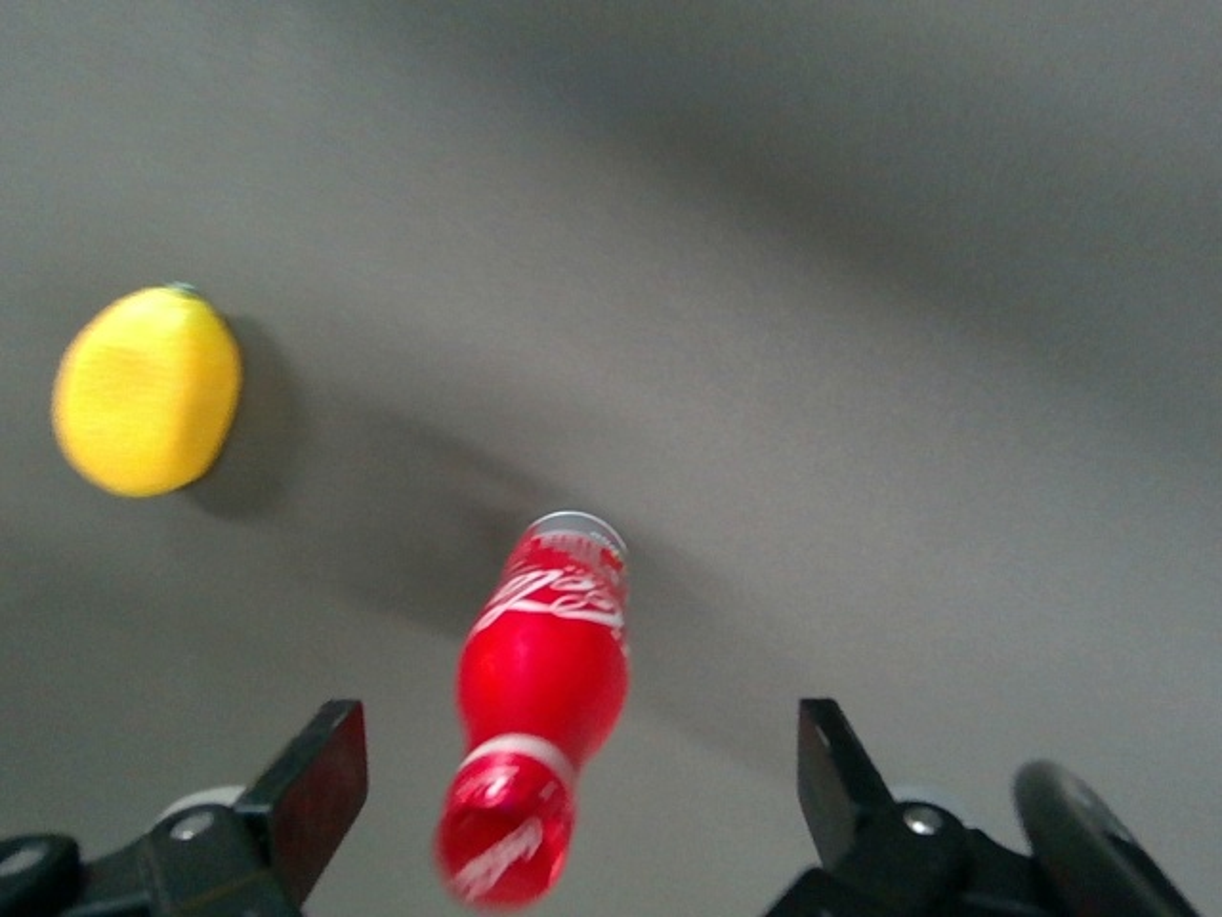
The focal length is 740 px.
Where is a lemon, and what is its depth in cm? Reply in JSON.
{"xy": [146, 388], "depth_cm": 25.8}
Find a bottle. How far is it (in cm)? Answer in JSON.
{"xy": [543, 698], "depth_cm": 17.2}
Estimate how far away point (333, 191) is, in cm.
29.4
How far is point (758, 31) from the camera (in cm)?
28.9
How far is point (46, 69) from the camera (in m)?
0.286
